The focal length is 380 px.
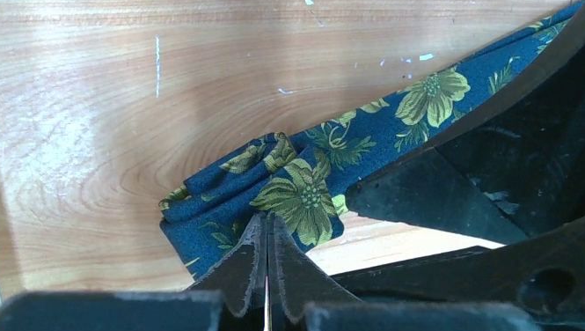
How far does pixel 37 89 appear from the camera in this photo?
5.32 inches

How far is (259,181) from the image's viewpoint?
0.487ft

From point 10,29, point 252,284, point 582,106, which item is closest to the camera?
point 252,284

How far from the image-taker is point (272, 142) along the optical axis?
0.535 feet

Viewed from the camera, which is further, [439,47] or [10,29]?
[439,47]

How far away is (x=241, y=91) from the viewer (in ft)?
0.54

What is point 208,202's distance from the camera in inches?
5.65

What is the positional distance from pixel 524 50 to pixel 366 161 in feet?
0.37

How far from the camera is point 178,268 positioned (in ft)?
0.56

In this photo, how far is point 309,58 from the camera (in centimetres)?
17.5

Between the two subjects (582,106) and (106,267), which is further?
(106,267)

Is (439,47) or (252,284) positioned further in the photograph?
(439,47)

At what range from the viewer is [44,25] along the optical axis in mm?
132

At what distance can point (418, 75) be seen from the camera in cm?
20.0

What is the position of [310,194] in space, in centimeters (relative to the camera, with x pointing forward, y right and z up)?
(15.1, 0.7, -1.1)

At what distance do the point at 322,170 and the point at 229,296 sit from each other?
108mm

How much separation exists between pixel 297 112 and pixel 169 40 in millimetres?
64

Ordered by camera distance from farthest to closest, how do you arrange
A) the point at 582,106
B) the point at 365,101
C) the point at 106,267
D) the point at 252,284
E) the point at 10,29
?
the point at 365,101
the point at 106,267
the point at 10,29
the point at 582,106
the point at 252,284

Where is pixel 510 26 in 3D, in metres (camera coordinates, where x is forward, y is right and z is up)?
(0.217, 0.120, 0.076)

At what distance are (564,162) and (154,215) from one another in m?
0.15

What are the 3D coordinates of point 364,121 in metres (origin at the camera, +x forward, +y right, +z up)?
(0.184, 0.034, 0.021)

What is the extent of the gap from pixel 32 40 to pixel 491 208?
0.570 feet

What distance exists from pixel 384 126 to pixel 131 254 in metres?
0.13
